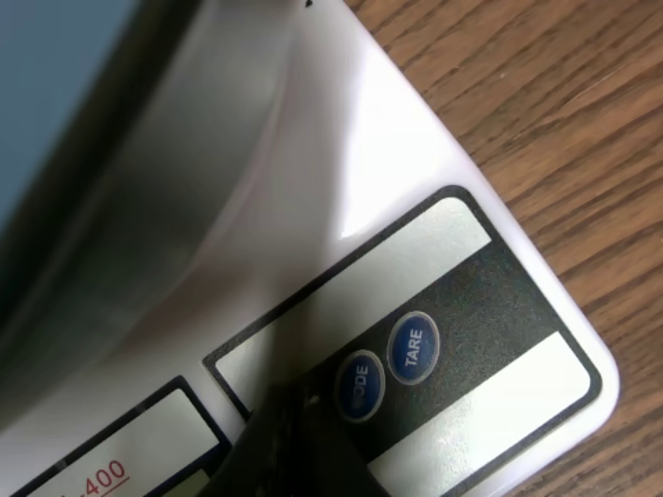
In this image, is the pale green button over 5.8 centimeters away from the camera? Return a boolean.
Pale green button not visible

Give the pixel coordinates of the MODE button.
(361, 384)

What's the straight distance from the spot at pixel (281, 312) over to the scale seen at (412, 249) (cm)?
3.1

